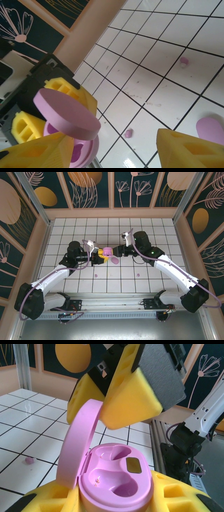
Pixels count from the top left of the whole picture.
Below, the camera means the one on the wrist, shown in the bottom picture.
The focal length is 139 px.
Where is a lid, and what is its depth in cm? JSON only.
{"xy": [79, 445], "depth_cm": 6.0}
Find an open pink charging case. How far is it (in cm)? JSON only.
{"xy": [119, 482], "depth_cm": 7.1}
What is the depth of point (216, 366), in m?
0.59
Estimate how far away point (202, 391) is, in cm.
64.8
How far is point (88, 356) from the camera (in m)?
0.65
